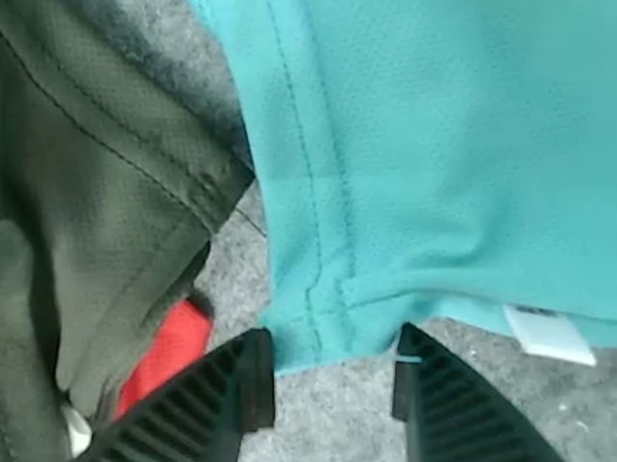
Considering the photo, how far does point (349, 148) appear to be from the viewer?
134mm

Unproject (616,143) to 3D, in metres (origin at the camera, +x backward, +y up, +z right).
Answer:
(-0.138, 0.018, 0.064)

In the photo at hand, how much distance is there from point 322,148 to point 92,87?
0.155 feet

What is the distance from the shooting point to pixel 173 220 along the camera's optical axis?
0.428 ft

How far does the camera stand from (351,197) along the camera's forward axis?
0.14 meters

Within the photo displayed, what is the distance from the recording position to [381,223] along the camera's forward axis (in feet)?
0.45

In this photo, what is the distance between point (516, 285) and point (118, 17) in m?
0.10

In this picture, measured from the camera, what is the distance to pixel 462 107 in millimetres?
131

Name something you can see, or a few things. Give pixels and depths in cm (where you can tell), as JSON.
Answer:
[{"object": "olive shirt", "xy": [0, 180], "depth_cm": 13.2}, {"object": "small white tag", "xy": [551, 334]}]

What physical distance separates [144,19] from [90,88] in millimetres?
18

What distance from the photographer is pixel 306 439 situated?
0.16 meters

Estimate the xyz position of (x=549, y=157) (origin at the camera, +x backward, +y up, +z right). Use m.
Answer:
(-0.138, 0.015, 0.050)

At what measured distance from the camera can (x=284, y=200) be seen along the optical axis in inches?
5.25

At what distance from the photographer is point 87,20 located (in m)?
0.13
